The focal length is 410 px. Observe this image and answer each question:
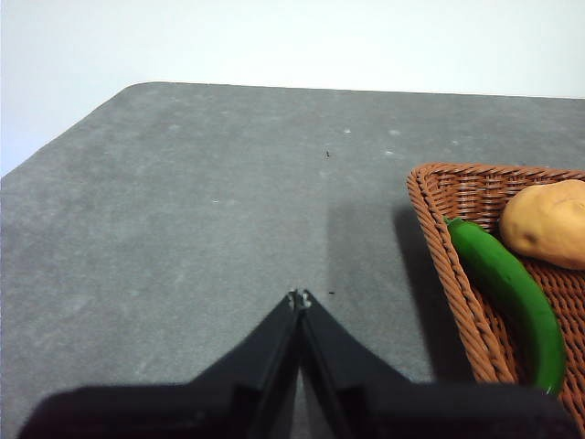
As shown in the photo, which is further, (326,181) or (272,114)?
(272,114)

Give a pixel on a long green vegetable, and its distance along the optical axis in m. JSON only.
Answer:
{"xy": [507, 294], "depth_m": 0.261}

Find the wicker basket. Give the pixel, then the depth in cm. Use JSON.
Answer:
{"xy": [440, 229], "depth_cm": 27.1}

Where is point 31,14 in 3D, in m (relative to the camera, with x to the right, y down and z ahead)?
(-0.438, -0.337, 0.676)

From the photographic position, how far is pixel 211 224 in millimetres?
377

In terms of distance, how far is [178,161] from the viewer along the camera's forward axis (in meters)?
0.483

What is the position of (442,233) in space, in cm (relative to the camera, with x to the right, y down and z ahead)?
(9.2, 0.9, 26.6)

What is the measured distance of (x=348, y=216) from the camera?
0.397 m

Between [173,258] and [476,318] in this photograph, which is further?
[173,258]

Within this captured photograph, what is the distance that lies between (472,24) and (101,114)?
0.599m

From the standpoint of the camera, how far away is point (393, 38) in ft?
2.295

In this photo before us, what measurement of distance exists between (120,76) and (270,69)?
0.264 metres

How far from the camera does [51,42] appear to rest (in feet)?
2.299

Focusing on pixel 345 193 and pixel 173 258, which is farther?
pixel 345 193

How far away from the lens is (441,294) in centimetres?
30.8

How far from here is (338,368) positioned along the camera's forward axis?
0.084 meters

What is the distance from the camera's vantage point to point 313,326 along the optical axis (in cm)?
10.4

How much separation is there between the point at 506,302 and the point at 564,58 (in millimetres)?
643

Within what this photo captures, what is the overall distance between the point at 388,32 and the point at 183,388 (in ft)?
2.423
